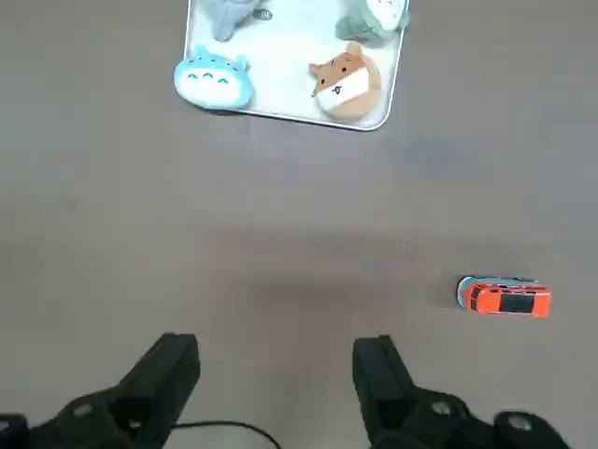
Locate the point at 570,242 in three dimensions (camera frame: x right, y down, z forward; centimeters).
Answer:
(42.6, 2.3, 56.8)

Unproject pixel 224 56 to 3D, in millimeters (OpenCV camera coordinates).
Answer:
(-113, -251, 525)

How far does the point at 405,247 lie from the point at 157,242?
39.2cm

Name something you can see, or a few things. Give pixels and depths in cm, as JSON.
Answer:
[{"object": "figurine tray", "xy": [285, 107], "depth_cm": 53.6}, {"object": "orange-and-blue bus", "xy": [505, 296], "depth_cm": 52.5}]

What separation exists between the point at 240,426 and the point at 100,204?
1.443 feet

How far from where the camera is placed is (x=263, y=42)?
20.51 inches

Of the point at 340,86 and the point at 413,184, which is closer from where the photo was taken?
the point at 340,86

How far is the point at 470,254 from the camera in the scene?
57.2 centimetres

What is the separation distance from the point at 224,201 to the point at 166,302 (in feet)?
0.635

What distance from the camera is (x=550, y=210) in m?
0.560

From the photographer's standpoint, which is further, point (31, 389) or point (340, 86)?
point (31, 389)

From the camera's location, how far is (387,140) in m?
0.544

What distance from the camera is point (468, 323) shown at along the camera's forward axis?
1.940 ft

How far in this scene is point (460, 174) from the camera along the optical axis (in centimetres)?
55.2

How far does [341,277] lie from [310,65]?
32.1cm

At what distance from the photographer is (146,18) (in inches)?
20.37

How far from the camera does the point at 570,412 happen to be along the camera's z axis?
61.7 cm

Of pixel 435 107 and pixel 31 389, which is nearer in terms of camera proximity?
pixel 435 107
